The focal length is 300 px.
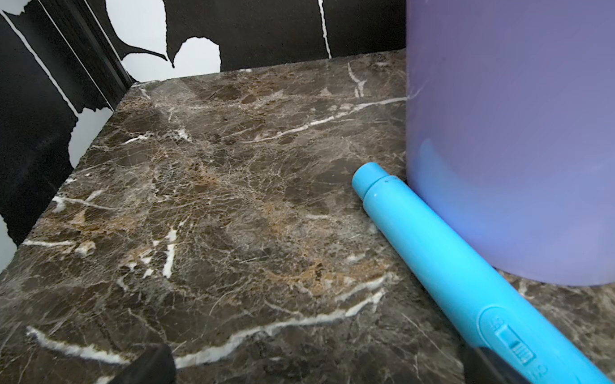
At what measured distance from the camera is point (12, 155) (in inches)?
11.70

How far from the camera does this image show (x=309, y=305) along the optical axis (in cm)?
18.1

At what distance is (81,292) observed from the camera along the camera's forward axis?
209 millimetres

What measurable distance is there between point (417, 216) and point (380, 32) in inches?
11.69

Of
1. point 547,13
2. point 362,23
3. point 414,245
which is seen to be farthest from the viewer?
point 362,23

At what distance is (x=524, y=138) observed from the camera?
0.11 meters

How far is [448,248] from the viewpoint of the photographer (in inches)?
6.14

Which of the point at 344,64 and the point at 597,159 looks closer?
the point at 597,159

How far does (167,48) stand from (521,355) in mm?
457

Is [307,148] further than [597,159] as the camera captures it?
Yes

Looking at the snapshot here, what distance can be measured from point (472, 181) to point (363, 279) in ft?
0.27

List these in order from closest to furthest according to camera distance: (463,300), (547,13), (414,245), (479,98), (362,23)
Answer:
(547,13)
(479,98)
(463,300)
(414,245)
(362,23)

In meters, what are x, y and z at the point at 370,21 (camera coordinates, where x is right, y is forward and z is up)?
(0.079, 0.376, 0.201)

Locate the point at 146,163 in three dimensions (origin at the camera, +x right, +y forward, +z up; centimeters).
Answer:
(-15.1, 28.9, 2.5)

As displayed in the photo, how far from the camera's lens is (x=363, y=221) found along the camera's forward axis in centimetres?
21.3

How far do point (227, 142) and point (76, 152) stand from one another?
0.21 metres

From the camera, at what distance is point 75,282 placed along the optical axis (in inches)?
8.45

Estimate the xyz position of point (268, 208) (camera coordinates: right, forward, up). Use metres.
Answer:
(-0.030, 0.233, -0.012)

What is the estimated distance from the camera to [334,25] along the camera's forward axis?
14.94 inches

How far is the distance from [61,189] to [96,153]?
4.5cm

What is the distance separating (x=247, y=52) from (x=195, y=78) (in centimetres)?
7.6

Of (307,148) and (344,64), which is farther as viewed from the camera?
(344,64)

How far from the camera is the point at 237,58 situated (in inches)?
16.10
